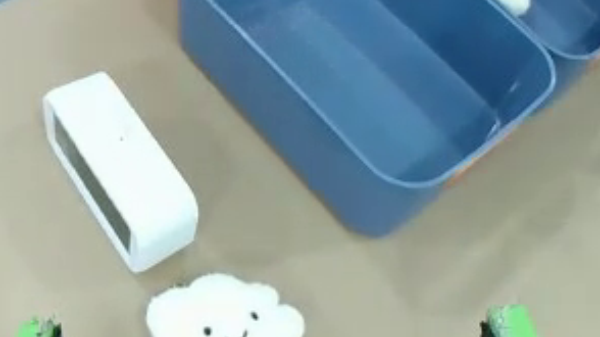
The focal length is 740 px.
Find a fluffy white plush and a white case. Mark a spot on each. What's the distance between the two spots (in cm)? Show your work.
Fluffy white plush: pixel (223, 327), depth ≈ 45.1 cm
White case: pixel (137, 195), depth ≈ 46.5 cm
Difference in the image plane ≈ 9.9 cm
Depth difference = 46.5 - 45.1 = 1.4 cm
Total distance = √(difference in the image plane² + depth difference²) = √(9.9² + 1.4²) = 10.0 cm
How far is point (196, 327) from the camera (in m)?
0.451
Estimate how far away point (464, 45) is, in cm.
62.4
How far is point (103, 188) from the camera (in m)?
0.509
